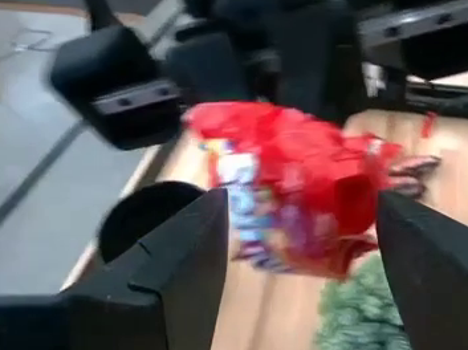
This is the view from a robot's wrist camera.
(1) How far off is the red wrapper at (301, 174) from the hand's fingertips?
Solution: 0.9 centimeters.
